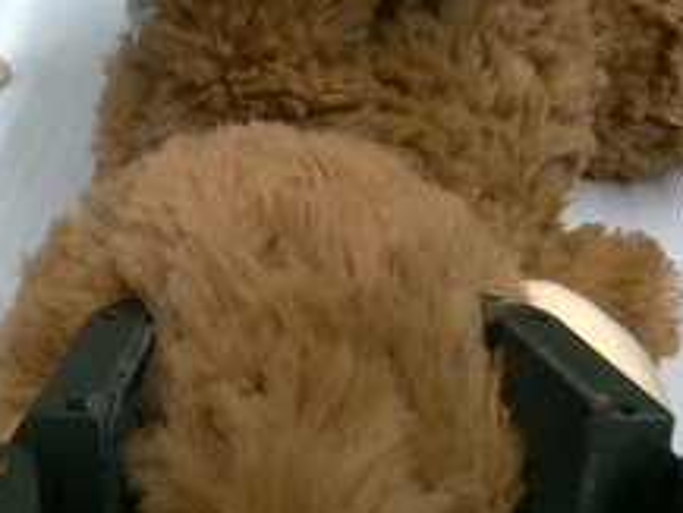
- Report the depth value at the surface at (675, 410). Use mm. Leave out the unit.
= 209
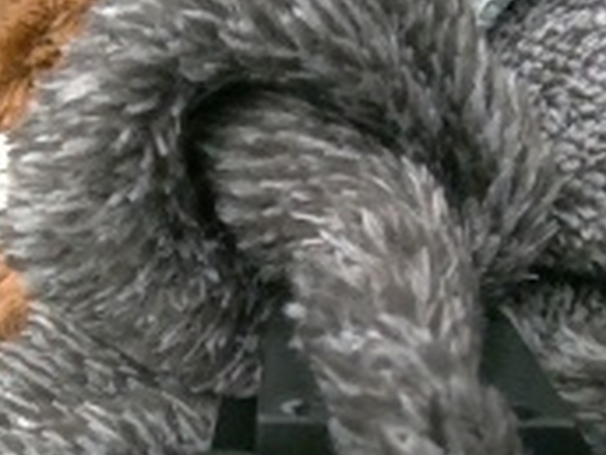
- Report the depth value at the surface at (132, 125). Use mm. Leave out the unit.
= 88
